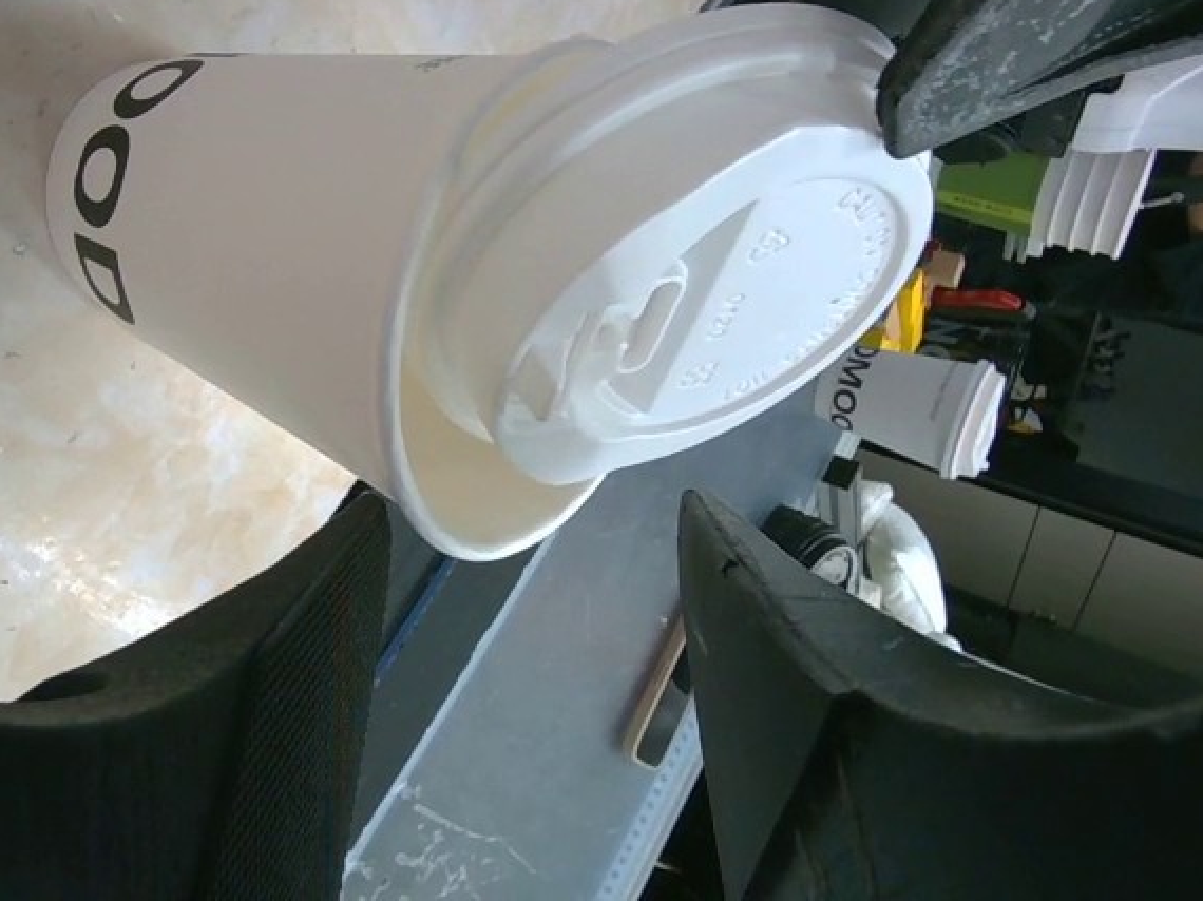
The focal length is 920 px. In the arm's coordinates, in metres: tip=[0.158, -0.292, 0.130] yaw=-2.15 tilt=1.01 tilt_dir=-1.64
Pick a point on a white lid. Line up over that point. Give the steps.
White lid: pixel (678, 252)
Going straight down, the gripper lands at: (489, 495)
Error right in the image ≈ 0.001 m
Error up in the image ≈ 0.047 m
Image right, in the arm's axes = (cos(yaw), sin(yaw)) = (cos(-2.15), sin(-2.15)) = (-0.547, -0.837)
Image up, in the arm's axes = (-sin(yaw), cos(yaw)) = (0.837, -0.547)
Move = error right × image right + error up × image up = 0.001 × (-0.547, -0.837) + 0.047 × (0.837, -0.547) = (0.039, -0.027) m
Target = tip + move = (0.158, -0.292) + (0.039, -0.027) = (0.197, -0.319) m
Length of the move = √(0.039² + (-0.027)²) = 0.047 m
Lined up before the move (within 0.02 m)? 0.047 ≥ 0.02, so no
